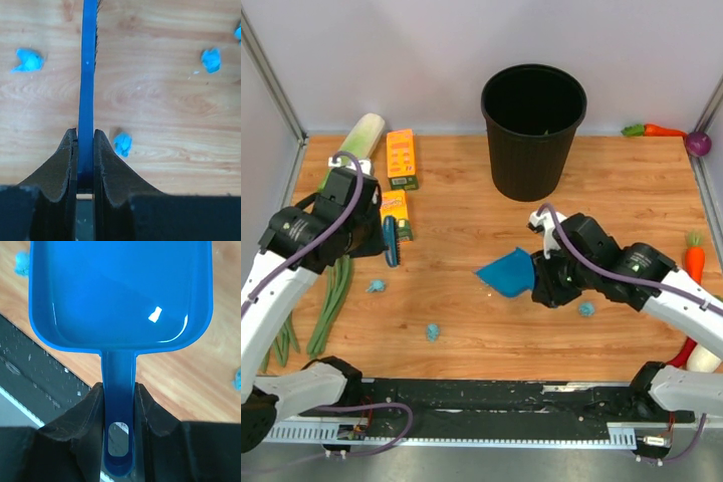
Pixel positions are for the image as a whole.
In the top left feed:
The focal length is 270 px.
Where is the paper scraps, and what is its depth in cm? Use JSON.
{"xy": [29, 61], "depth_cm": 35.6}
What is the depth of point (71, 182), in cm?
8.2
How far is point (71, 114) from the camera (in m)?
0.40
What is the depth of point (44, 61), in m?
0.38
